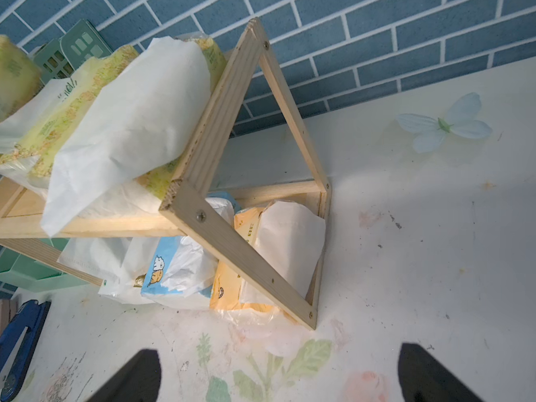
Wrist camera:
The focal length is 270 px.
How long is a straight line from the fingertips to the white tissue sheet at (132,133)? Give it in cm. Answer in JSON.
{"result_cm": 11.6}

